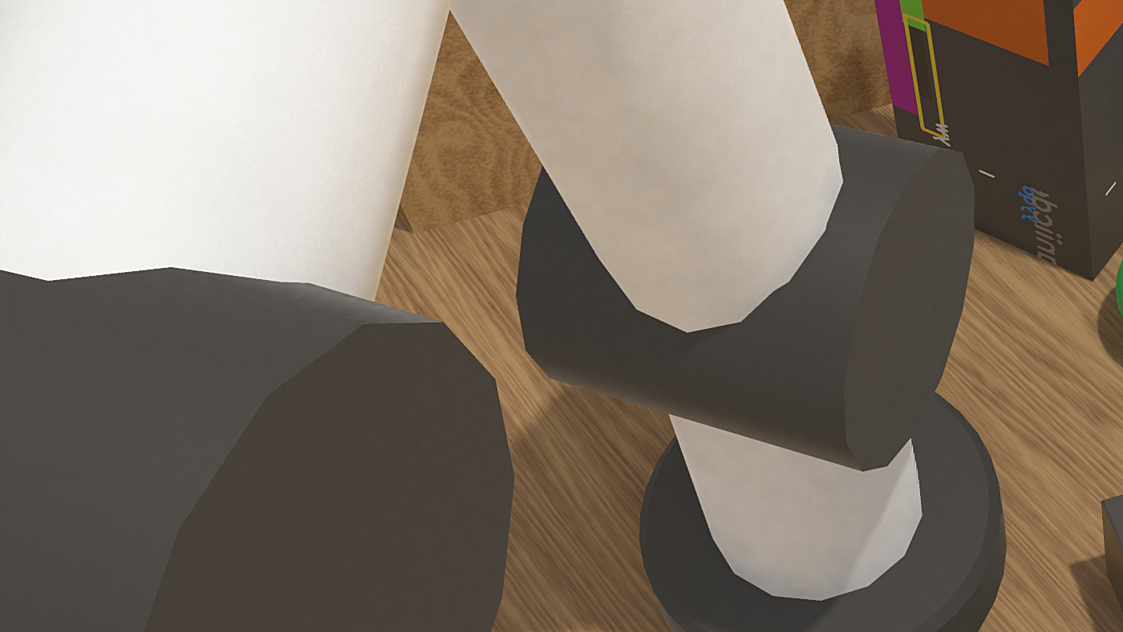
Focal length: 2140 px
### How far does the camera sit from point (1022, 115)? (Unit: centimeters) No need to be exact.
83

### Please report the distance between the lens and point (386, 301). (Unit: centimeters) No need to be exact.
97

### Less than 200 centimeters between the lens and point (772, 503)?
Yes

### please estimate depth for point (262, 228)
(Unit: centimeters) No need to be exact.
35

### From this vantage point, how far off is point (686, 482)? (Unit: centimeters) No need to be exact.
83

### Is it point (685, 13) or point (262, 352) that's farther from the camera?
point (685, 13)

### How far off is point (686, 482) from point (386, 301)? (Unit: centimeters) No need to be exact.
20

